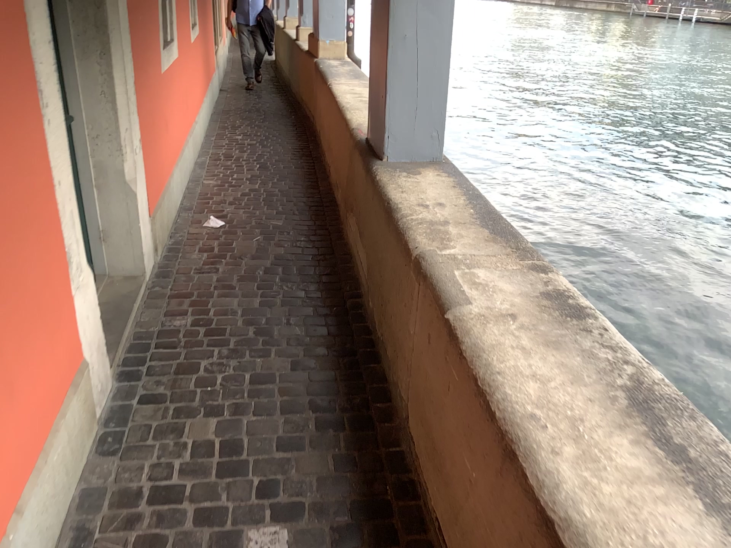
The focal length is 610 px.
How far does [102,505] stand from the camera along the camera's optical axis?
1719 millimetres

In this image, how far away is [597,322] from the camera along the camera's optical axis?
1568mm

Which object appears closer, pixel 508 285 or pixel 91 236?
pixel 508 285

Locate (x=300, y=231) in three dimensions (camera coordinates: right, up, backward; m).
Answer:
(-0.37, 0.27, -3.75)

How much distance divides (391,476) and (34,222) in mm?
1239

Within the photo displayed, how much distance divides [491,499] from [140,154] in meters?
2.26

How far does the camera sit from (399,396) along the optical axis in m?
2.17

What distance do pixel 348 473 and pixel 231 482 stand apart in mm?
356

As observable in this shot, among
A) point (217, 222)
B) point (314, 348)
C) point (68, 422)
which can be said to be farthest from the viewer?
point (217, 222)

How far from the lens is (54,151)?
1.63 meters

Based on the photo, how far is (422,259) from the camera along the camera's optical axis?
6.25ft

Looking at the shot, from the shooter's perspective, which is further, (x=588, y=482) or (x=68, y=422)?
(x=68, y=422)

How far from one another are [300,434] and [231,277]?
1282mm

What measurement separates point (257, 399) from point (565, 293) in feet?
3.71

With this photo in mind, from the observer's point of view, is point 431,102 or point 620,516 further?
point 431,102

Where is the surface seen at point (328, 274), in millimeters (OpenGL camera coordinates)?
(-164, 2, -3219)

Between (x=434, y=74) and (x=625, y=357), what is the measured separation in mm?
1738

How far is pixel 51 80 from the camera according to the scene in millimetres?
1569

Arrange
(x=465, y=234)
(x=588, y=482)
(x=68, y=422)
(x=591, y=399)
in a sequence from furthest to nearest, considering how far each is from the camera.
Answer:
(x=465, y=234), (x=68, y=422), (x=591, y=399), (x=588, y=482)

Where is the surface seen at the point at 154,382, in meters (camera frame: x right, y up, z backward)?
(-0.76, -0.40, -2.26)

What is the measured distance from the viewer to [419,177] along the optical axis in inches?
104

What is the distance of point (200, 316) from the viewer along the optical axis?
272 cm

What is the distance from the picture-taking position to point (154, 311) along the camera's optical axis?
2756 mm
